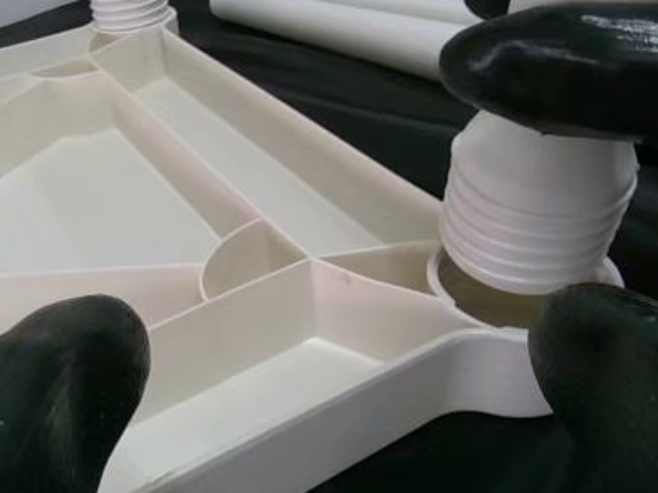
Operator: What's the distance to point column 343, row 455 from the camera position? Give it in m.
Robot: It's 0.165 m away.
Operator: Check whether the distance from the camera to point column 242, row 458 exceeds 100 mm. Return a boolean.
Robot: True
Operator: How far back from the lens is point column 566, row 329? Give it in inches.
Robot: Point column 566, row 329 sits about 3.7 in away.
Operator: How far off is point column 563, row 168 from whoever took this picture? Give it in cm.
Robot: Roughly 14.6 cm.
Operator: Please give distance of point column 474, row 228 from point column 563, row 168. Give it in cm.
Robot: 2.7 cm
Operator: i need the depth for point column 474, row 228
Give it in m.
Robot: Looks like 0.166 m.
